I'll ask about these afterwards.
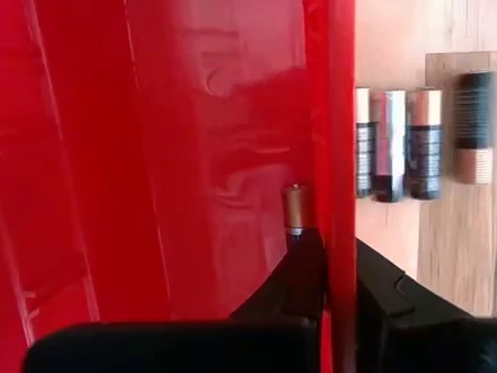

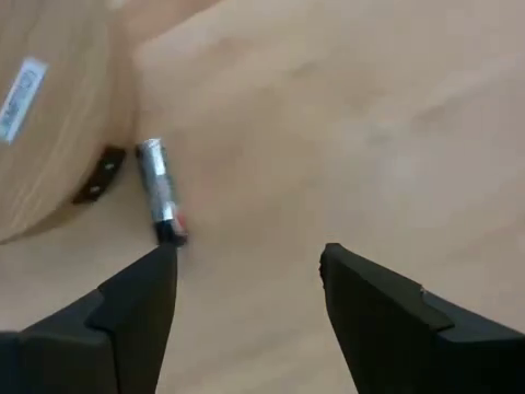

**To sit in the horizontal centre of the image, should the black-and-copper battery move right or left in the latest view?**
right

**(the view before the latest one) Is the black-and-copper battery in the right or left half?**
right

